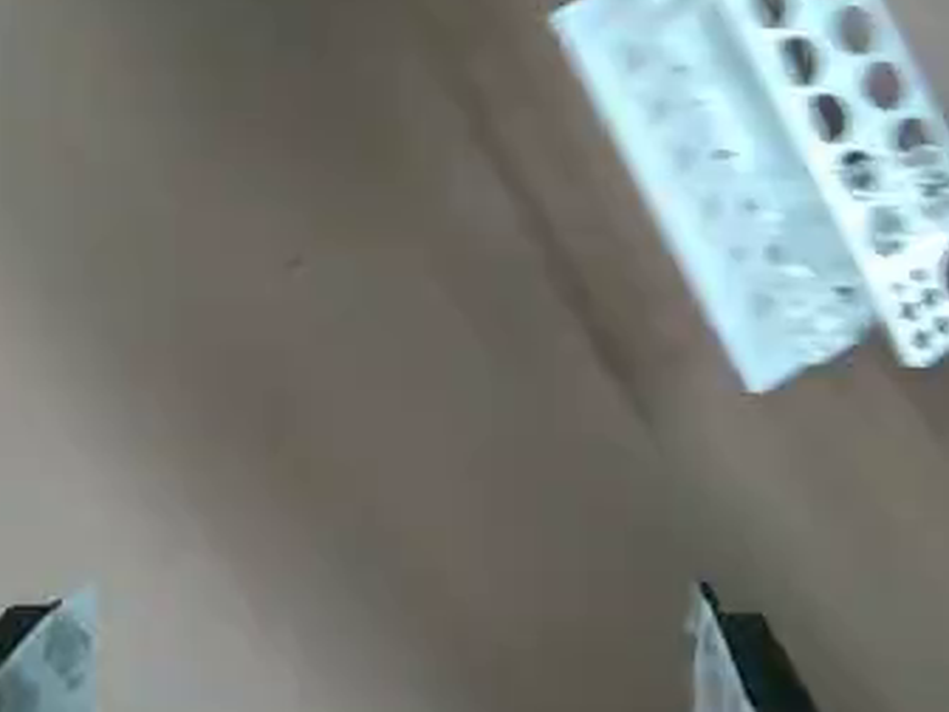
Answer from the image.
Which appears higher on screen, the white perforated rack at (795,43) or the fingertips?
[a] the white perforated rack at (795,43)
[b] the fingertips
a
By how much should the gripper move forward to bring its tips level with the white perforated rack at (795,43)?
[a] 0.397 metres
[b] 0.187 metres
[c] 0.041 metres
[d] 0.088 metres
a
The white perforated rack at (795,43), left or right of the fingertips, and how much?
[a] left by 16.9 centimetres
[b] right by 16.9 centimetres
b
